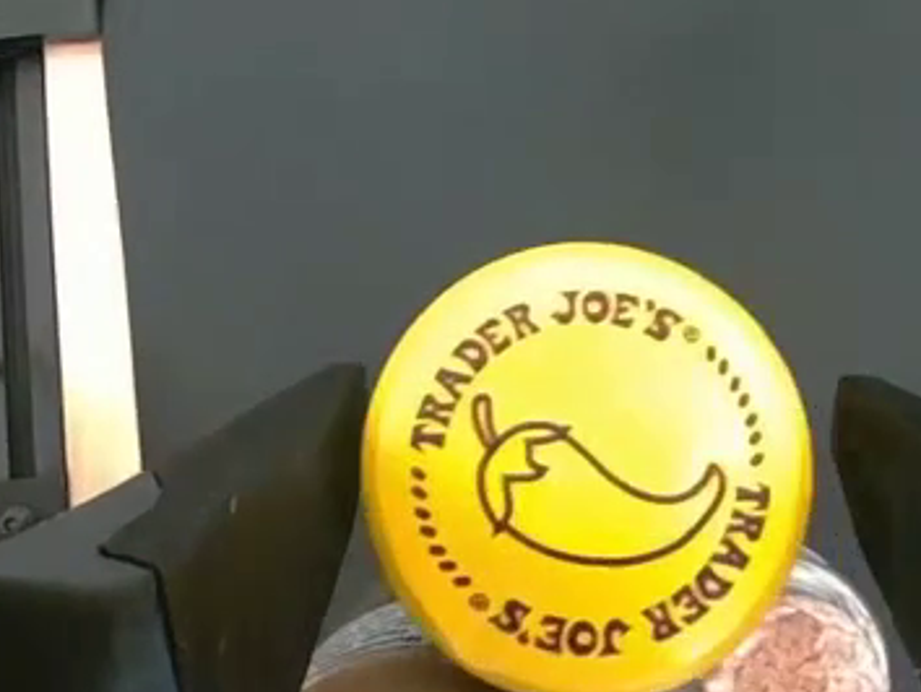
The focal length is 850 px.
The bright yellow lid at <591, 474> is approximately 4.7 cm in width.
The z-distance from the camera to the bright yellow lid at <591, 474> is 8.5 cm.
